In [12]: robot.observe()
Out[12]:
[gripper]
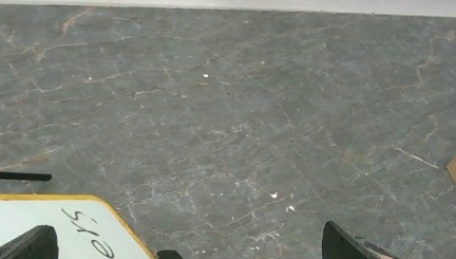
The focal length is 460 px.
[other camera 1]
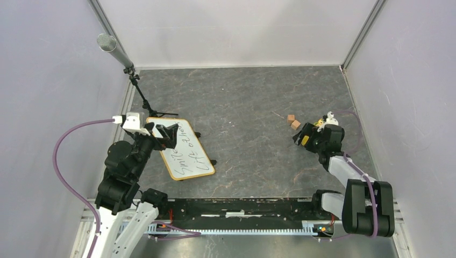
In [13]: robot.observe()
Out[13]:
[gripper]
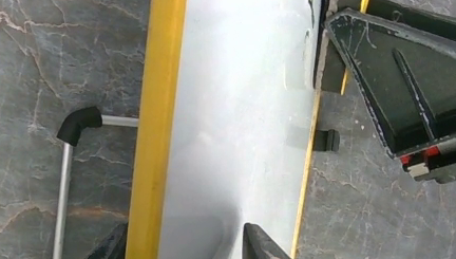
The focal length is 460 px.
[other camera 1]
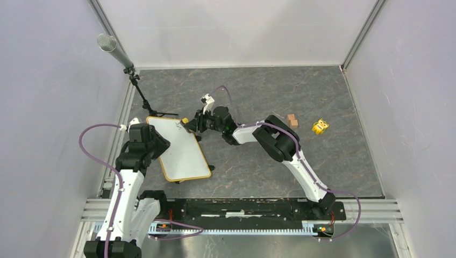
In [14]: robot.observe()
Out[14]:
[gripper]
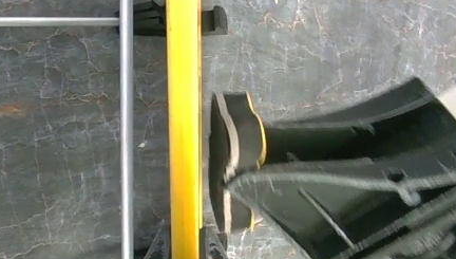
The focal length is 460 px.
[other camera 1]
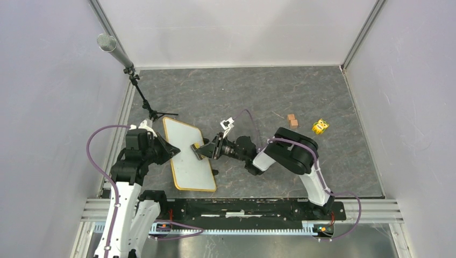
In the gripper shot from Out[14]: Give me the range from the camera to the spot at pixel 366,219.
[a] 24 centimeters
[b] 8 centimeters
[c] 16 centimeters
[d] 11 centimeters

a

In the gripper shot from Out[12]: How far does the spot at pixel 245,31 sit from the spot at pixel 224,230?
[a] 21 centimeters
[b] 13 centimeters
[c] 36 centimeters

c

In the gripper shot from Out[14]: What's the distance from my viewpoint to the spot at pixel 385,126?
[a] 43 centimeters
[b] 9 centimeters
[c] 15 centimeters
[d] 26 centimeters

d

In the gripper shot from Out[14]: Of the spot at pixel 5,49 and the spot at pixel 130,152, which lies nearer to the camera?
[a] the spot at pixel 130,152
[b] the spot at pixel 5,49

b

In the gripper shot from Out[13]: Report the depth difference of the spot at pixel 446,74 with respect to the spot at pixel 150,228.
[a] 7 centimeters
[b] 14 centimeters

b

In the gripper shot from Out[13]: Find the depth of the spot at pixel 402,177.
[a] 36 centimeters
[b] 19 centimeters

a

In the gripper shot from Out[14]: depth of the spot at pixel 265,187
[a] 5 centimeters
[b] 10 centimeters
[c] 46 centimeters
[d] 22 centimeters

d

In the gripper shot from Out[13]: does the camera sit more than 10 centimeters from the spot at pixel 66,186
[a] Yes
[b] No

a

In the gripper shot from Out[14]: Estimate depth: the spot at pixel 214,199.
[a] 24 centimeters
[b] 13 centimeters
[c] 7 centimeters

a

